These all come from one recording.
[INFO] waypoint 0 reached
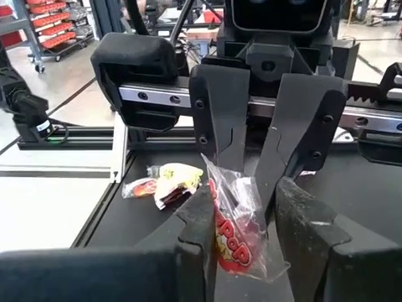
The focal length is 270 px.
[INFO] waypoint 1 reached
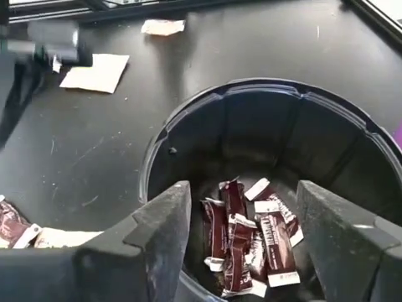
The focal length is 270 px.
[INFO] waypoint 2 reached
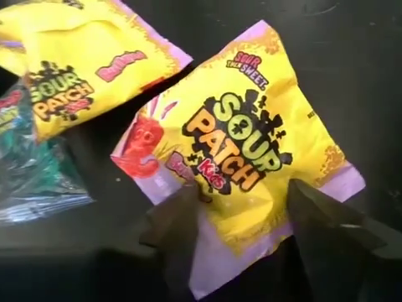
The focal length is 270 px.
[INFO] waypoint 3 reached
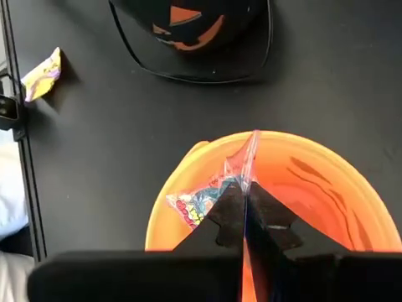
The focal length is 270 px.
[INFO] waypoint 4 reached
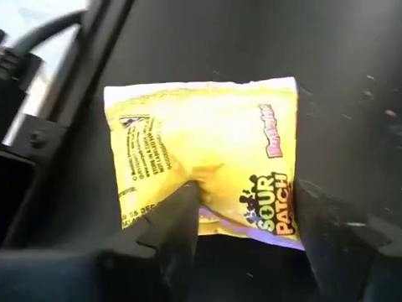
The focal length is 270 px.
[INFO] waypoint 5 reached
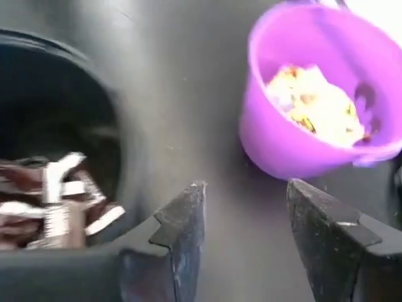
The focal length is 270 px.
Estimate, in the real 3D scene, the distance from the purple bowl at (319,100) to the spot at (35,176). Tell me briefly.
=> ~25.2 cm
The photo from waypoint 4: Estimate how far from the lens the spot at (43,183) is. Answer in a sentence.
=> That's 12.4 cm.
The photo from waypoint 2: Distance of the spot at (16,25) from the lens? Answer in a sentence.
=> It's about 10.8 cm away.
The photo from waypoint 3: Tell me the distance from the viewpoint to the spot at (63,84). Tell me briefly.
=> Close to 42.2 cm.
